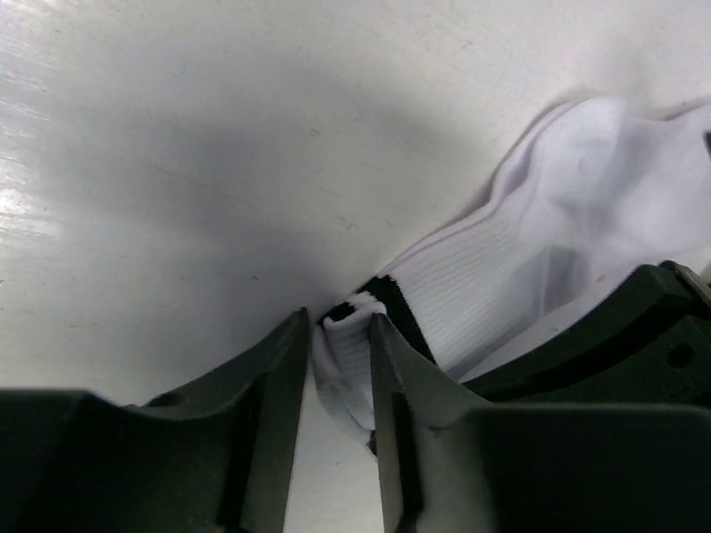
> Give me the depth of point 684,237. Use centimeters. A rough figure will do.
26 cm
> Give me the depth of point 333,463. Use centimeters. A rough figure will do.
19 cm
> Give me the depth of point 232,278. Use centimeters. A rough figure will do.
13 cm
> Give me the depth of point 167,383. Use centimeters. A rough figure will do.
14 cm
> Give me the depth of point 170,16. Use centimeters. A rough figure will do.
10 cm
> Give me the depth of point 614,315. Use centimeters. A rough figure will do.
15 cm
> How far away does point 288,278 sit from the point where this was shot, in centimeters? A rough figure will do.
14 cm
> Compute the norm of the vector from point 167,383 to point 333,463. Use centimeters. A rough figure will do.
9 cm
